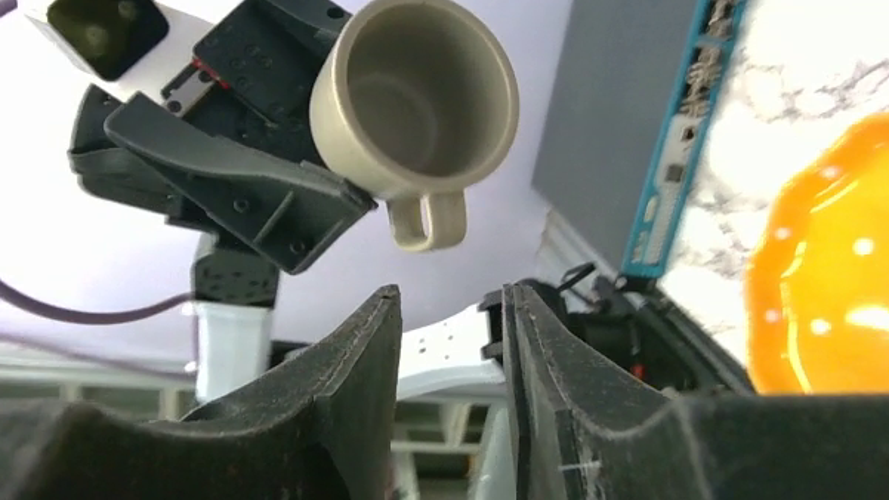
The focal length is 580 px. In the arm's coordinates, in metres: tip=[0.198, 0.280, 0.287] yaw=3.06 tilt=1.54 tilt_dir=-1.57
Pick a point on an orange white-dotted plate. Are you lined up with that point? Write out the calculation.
Orange white-dotted plate: at (846, 277)
Spot straight below the gripper: right of the picture
Gap right in the picture ≈ -0.060 m
Gap up in the picture ≈ 0.072 m
Picture right, in the arm's axes = (cos(yaw), sin(yaw)) = (cos(3.06), sin(3.06)) = (-0.997, 0.082)
Picture up, in the arm's axes = (-sin(yaw), cos(yaw)) = (-0.082, -0.997)
Move = gap right * picture right + gap up * picture up = -0.060 * (-0.997, 0.082) + 0.072 * (-0.082, -0.997) = (0.054, -0.077) m
New position = tip + move = (0.198, 0.280) + (0.054, -0.077) = (0.252, 0.203) m
Distance to move = sqrt(0.054^2 + (-0.077)^2) = 0.094 m
Lined up (within 0.02 m)? 0.094 >= 0.02, so no
